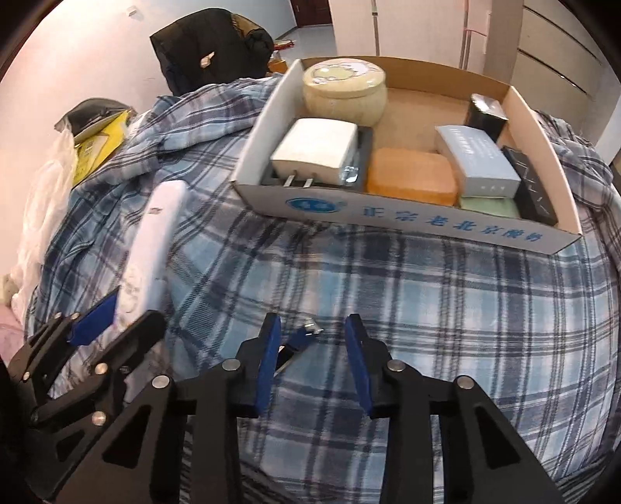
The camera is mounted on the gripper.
> whether the surface at (143, 314) is farther from the viewer than the surface at (314, 92)
Nope.
> Relative to the camera, is the surface at (107, 284) farther off than the surface at (344, 407)?
Yep.
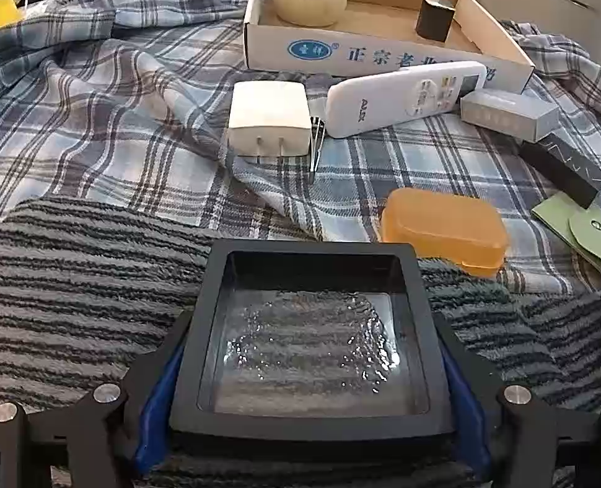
> whether the surface at (445, 286) is farther from the viewer than the surface at (259, 34)
Nope.
> Relative to the camera, is the surface at (324, 325) farther off than the surface at (456, 116)?
Nope.
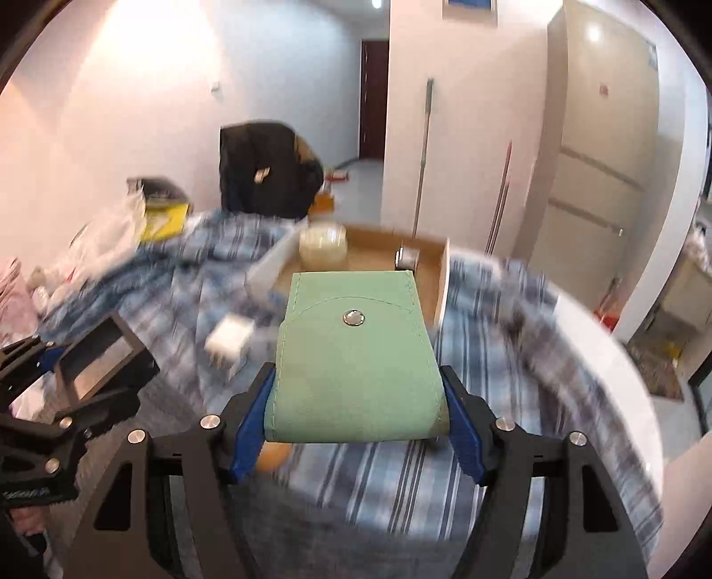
> whether the surface at (462, 418) is farther from the viewer than the surface at (517, 139)
Nope.
> Relative to the camera, is the surface at (234, 207) farther off than the surface at (559, 319)?
Yep.
